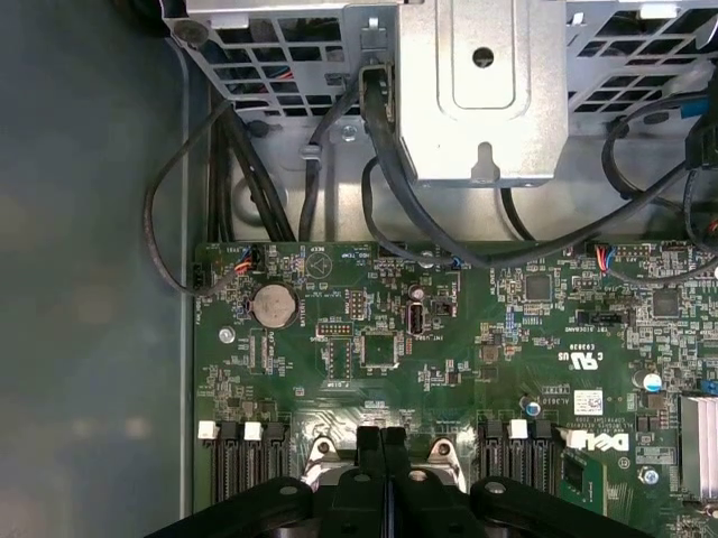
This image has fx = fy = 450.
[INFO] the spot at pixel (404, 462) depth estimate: 12 cm
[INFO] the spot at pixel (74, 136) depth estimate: 13 cm
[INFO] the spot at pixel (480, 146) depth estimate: 13 cm
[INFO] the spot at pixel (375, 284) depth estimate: 21 cm
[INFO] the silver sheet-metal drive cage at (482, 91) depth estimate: 13 cm
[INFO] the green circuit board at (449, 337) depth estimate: 21 cm
